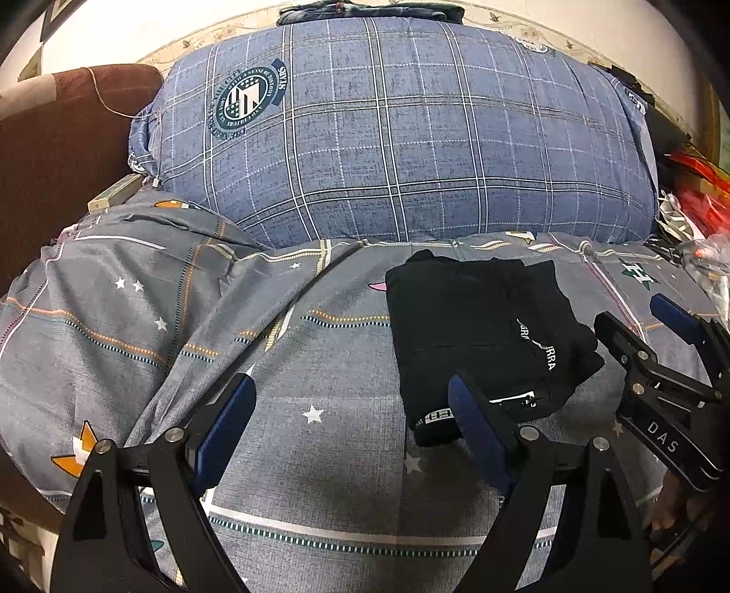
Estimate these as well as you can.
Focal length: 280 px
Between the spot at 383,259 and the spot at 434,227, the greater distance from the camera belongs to the spot at 434,227.
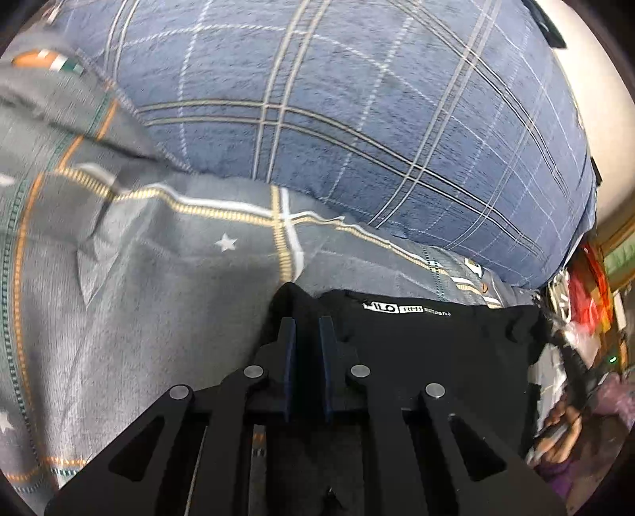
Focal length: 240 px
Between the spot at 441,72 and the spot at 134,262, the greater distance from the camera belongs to the spot at 441,72.
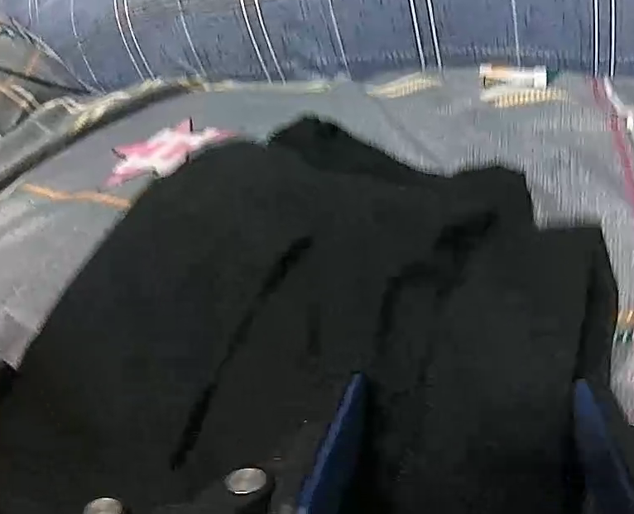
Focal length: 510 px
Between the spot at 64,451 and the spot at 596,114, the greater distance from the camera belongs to the spot at 596,114.
